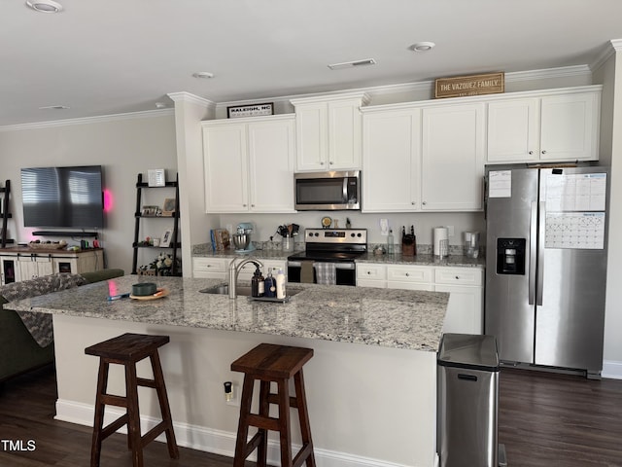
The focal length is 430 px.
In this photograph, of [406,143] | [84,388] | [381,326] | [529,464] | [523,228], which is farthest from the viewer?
[406,143]

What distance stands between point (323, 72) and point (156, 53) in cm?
143

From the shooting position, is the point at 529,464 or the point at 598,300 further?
the point at 598,300

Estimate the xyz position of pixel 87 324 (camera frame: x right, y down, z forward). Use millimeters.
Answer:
(-1474, 600, 2857)

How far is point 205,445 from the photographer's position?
2.58 meters

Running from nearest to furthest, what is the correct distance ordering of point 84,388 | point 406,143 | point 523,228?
point 84,388, point 523,228, point 406,143

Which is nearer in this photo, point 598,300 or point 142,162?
point 598,300

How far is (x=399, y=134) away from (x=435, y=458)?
9.53ft

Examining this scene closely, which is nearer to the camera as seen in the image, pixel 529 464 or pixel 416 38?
pixel 529 464

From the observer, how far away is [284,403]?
6.31ft

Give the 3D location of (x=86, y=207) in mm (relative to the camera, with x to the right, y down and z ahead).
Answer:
(-3066, -351, 5895)

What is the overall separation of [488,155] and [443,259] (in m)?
1.03

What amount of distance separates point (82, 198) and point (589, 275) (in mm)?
5924

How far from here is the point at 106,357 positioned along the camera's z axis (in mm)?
2275

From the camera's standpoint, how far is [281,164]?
4672 millimetres

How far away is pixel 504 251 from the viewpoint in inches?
142

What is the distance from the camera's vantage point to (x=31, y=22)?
8.95 ft

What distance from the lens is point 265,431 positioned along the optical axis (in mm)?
2219

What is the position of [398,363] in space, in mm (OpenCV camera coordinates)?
(431, 636, 2119)

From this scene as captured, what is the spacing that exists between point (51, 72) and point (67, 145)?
2.59 meters

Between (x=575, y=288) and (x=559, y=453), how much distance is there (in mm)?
1427

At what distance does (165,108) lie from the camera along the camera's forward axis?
5.32m

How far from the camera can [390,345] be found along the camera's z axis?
5.81ft
